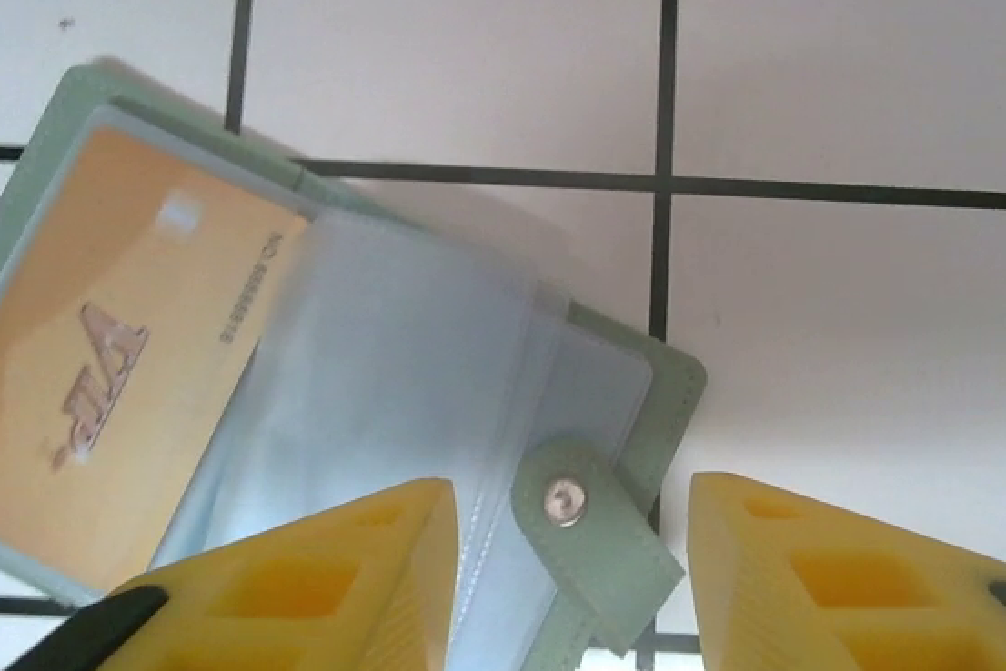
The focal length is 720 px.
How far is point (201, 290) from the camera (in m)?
0.161
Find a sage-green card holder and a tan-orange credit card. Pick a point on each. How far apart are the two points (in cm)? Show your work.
Sage-green card holder: at (613, 571), depth ≈ 14.8 cm
Tan-orange credit card: at (115, 344), depth ≈ 16.0 cm
Gap across the image ≈ 12.0 cm
Depth gap = 16.0 - 14.8 = 1.2 cm
Total distance = sqrt(gap across the image^2 + depth gap^2) = sqrt(12.0^2 + 1.2^2) = 12.1 cm
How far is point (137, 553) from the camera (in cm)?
15.6
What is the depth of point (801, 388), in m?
0.159
